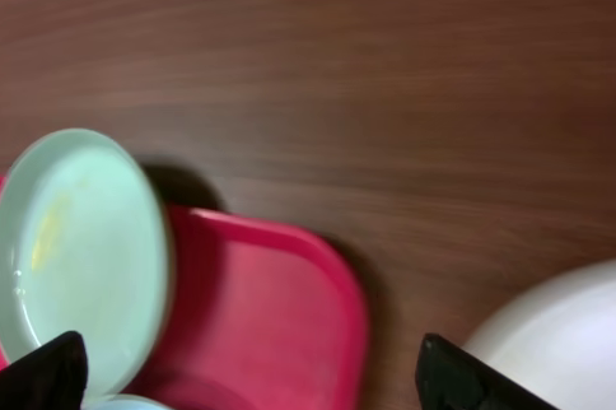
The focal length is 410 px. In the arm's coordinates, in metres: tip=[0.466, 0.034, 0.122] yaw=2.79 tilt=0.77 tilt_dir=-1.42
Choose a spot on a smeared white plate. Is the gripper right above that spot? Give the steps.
Smeared white plate: pixel (79, 264)
Spot straight below the gripper: (360, 323)
Offset right in the image: about -0.202 m
Offset up in the image: about 0.036 m
Image right, in the arm's axes = (cos(yaw), sin(yaw)) = (cos(2.79), sin(2.79)) = (-0.939, 0.344)
Image up, in the arm's axes = (-sin(yaw), cos(yaw)) = (-0.344, -0.939)
Move = offset right * image right + offset up * image up = -0.202 * (-0.939, 0.344) + 0.036 * (-0.344, -0.939) = (0.177, -0.103) m
New position = tip + move = (0.466, 0.034) + (0.177, -0.103) = (0.643, -0.069) m
Length of the move = sqrt(0.177^2 + (-0.103)^2) = 0.205 m
Lined up (within 0.02 m)? 0.205 >= 0.02, so no
